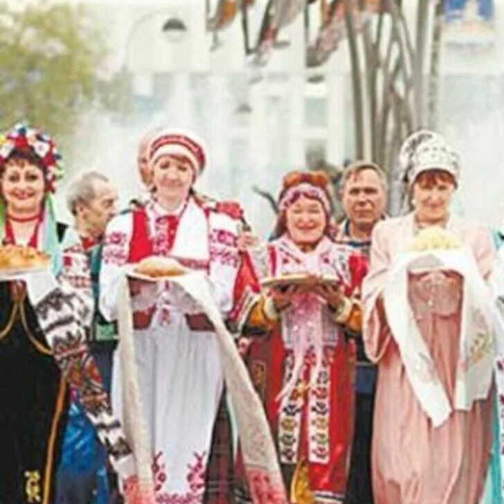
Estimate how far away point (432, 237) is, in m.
14.461
